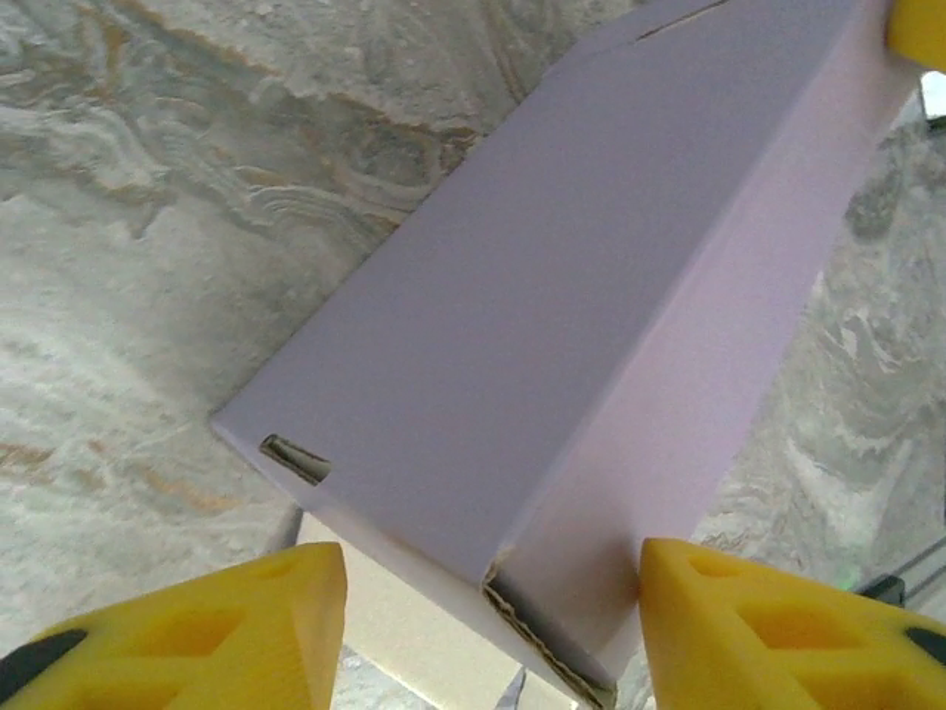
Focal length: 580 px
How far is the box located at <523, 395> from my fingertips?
30 millimetres

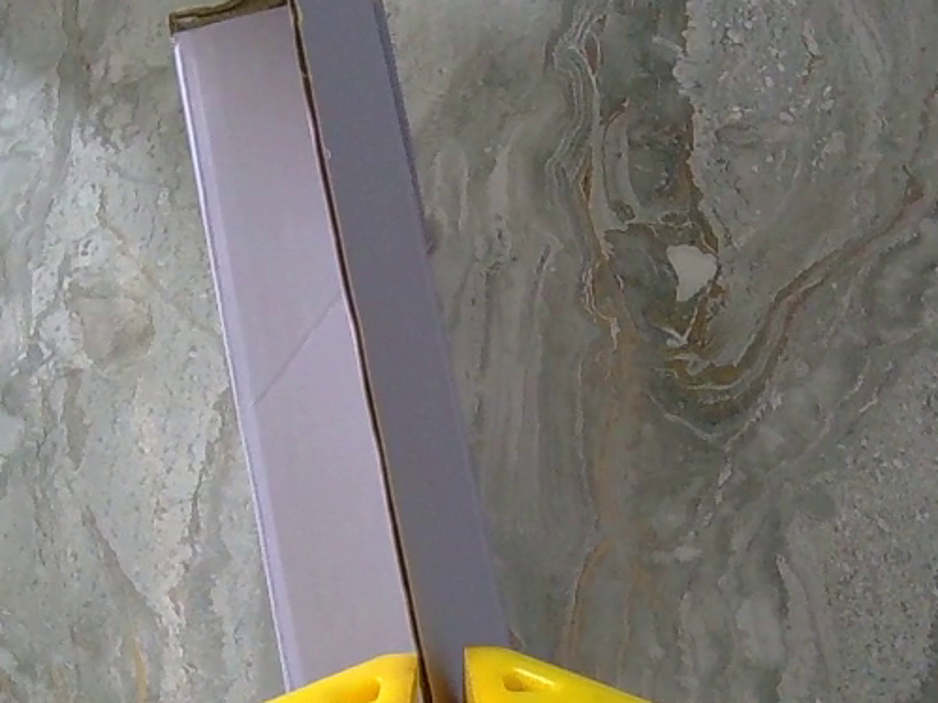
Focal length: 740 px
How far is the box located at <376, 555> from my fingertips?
31 millimetres

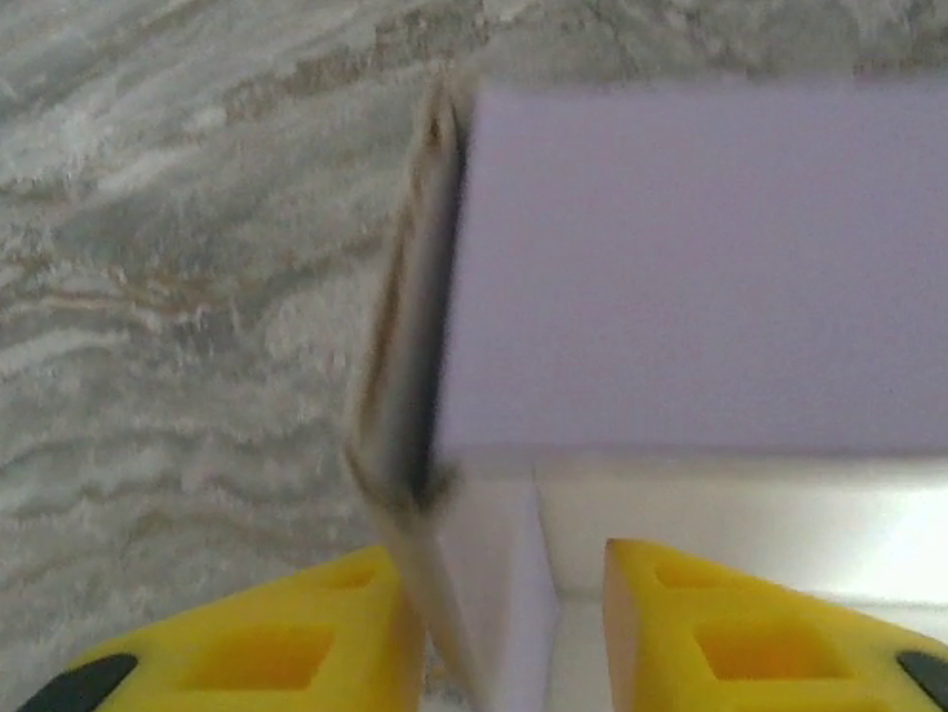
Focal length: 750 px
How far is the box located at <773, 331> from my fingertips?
53 millimetres

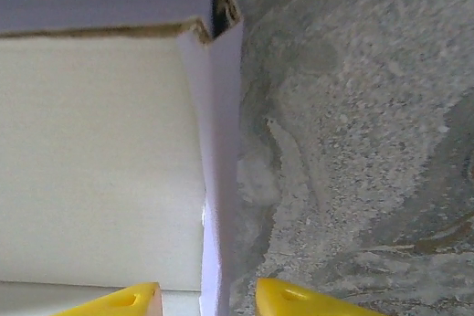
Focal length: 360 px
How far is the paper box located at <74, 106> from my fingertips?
74 millimetres

